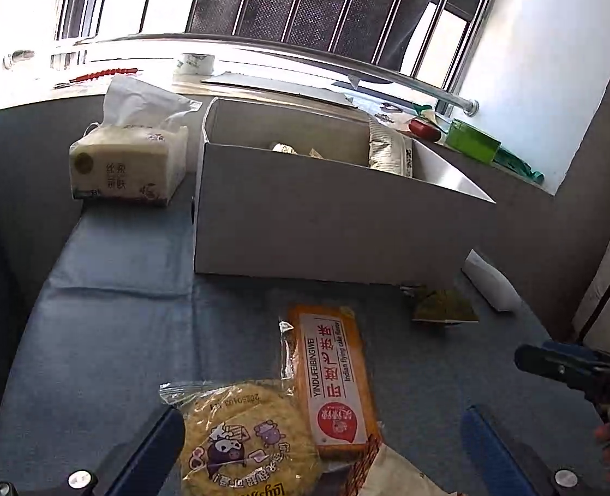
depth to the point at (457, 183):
14.9 inches
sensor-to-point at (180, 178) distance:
16.9 inches
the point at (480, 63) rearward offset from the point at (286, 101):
16.0 inches
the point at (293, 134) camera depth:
17.2 inches
